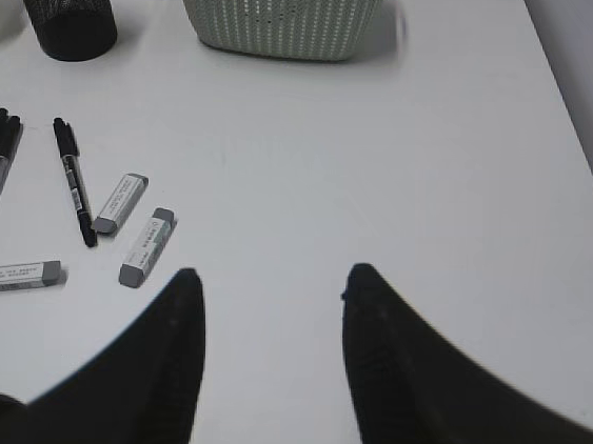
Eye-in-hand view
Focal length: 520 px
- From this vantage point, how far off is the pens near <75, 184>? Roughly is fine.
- The depth is 39 centimetres.
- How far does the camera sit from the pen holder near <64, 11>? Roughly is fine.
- It's roughly 45 centimetres from the lens.
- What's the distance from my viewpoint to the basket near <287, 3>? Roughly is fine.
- Roughly 44 centimetres from the viewpoint.
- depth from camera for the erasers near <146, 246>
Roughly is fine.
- About 36 centimetres from the camera.
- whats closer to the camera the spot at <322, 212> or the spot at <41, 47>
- The spot at <322, 212> is closest.
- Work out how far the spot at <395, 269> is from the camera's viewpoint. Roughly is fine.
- It's about 38 centimetres away.
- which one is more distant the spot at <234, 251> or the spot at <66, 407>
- It would be the spot at <234, 251>.
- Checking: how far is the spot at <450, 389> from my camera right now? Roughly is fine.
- About 7 centimetres.
